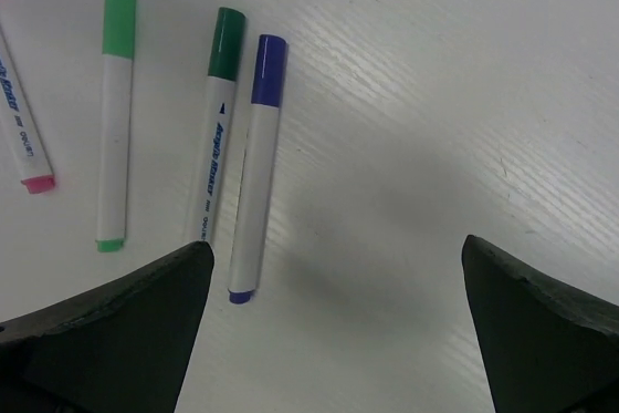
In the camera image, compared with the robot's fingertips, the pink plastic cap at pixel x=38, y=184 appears higher.
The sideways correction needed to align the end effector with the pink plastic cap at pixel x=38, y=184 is 146 millimetres left.
